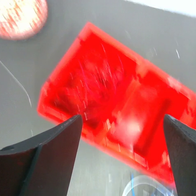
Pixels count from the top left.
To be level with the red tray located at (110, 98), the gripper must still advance 13.7 centimetres.
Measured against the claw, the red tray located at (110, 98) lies left.
